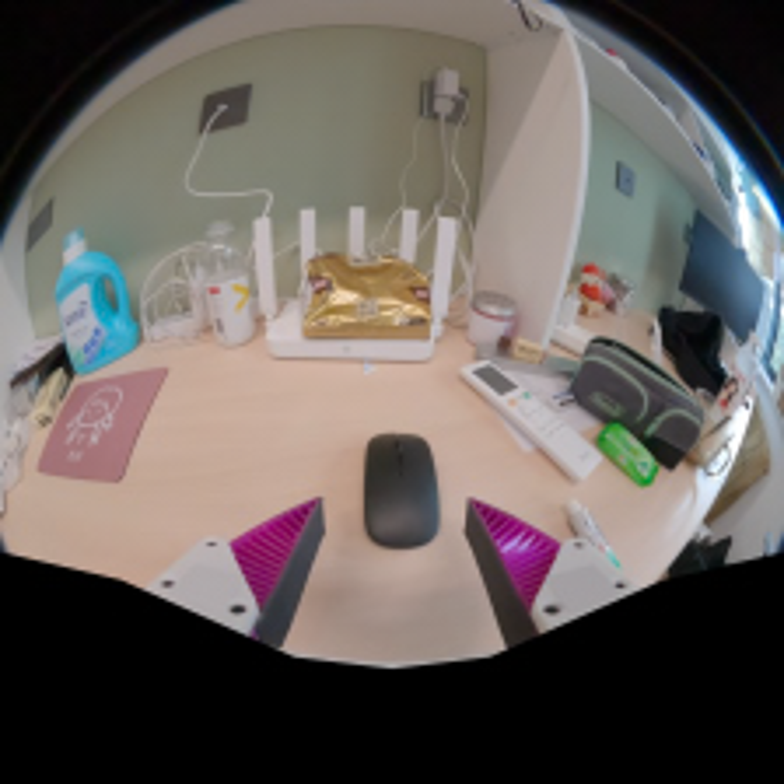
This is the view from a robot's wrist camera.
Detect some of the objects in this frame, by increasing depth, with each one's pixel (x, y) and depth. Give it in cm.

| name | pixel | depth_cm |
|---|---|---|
| white marker pen | [582, 523] | 20.4 |
| black computer mouse | [400, 491] | 22.1 |
| green plastic case | [617, 442] | 27.4 |
| white remote control | [537, 421] | 29.6 |
| clear plastic bottle | [225, 271] | 34.2 |
| gold snack bag | [383, 299] | 35.2 |
| glass jar | [491, 316] | 39.7 |

